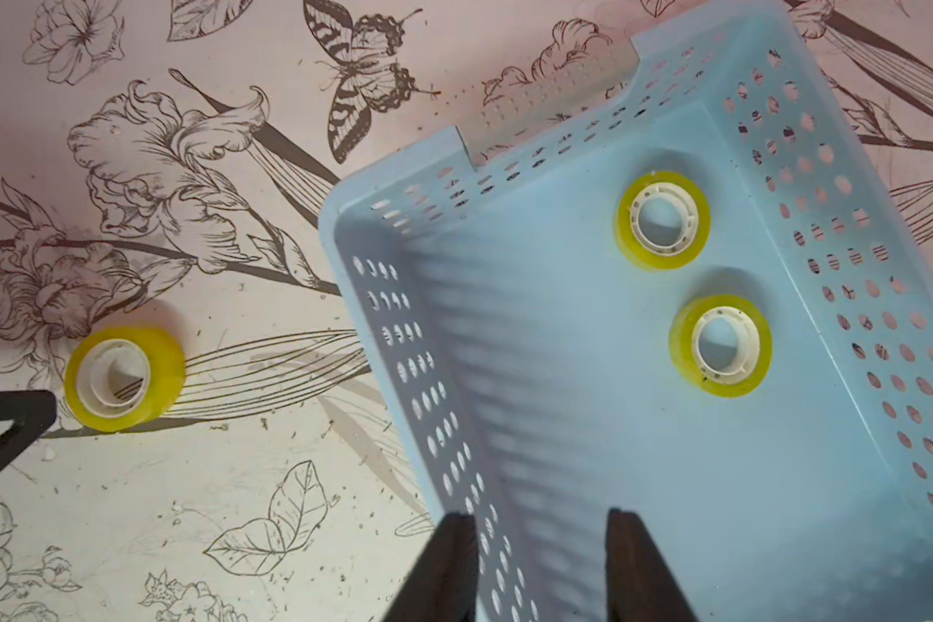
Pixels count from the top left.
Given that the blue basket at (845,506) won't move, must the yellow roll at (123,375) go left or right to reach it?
right
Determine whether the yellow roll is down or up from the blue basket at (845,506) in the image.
up
